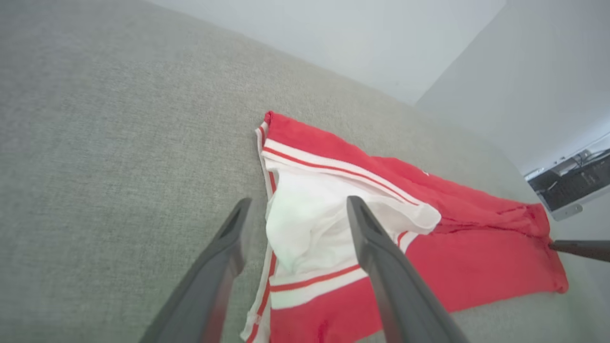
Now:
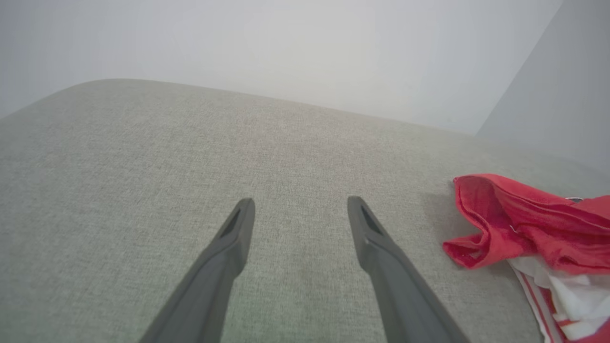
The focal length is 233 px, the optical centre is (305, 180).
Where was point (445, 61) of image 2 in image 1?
[405, 21]
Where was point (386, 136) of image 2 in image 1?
[336, 98]
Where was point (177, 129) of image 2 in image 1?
[81, 55]
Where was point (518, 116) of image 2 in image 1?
[454, 91]
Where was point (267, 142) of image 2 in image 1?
[203, 88]
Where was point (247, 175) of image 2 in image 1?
[177, 129]
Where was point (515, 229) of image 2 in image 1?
moved
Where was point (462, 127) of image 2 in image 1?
[406, 93]
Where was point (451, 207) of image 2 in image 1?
hidden
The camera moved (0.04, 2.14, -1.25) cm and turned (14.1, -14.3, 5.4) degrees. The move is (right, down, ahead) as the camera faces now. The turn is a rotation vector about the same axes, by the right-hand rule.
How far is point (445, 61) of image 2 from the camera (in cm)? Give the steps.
In image 1: (405, 21)
Lens distortion: small
Corrected for the turn = (405, 21) rotated by (-14.1, 14.3, -5.4) degrees = (450, 69)
Shift in y = 69 - 61 = 8 px, too small to triangulate
Depth by eye ~ 56.0 cm
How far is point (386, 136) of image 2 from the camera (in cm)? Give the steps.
In image 1: (336, 98)
Lens distortion: small
Corrected for the turn = (336, 98) rotated by (-14.1, 14.3, -5.4) degrees = (390, 150)
Shift in y = 150 - 136 = 14 px
Pixels from centre = 150 - 180 = -30 px
Depth = (focal length * move down - pixels from centre * move ahead) / shift = (233 * 2.14 - (-30) * (-1.25)) / 14 = (498.62 - 37.5) / 14 = 461.12 / 14 = 32.9 cm
